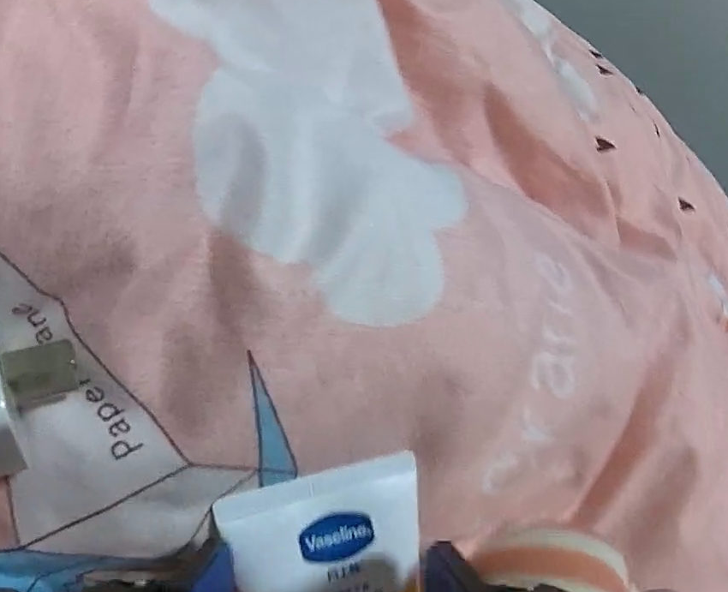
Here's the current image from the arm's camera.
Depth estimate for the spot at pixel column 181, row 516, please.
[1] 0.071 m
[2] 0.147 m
2

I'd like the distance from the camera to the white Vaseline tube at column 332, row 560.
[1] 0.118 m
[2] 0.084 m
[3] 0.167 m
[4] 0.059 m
3

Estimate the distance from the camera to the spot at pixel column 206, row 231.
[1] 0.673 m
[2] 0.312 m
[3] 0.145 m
3

